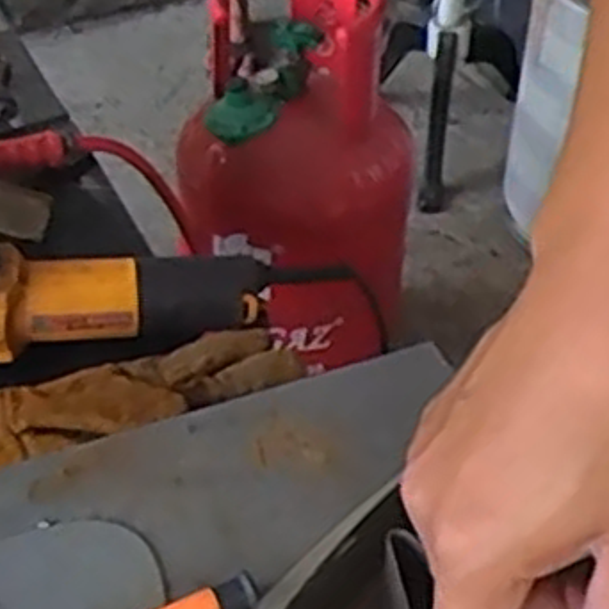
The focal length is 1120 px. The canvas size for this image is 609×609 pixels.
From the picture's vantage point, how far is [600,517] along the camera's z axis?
0.309m

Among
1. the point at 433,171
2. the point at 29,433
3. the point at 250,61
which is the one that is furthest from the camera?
the point at 250,61

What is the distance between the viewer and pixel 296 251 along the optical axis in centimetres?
130.8

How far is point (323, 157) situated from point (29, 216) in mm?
475

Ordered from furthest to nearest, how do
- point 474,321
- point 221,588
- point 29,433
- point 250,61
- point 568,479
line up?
point 250,61
point 474,321
point 29,433
point 221,588
point 568,479

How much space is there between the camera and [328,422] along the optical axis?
531mm

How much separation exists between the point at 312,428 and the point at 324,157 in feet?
2.590

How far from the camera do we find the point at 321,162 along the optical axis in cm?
128.8

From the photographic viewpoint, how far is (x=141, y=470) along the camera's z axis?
0.505 m

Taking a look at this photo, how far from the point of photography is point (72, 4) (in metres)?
2.404

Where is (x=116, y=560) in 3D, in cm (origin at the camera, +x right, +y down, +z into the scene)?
(-8.0, 10.9, 46.8)

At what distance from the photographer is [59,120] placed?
3.497ft

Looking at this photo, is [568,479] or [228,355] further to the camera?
[228,355]

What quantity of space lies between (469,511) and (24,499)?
0.249 m

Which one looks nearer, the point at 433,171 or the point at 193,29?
the point at 433,171

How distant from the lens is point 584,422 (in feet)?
1.014

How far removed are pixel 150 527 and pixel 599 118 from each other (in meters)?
0.257

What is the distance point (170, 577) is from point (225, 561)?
0.024 metres

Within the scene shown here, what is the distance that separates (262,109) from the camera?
1.218 m

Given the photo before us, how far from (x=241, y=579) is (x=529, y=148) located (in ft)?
4.971

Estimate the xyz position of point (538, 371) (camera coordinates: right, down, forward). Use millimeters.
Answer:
(66, 19, 321)

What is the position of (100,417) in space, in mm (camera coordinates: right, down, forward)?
(-132, 73, 715)

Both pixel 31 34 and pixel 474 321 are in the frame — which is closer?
pixel 474 321
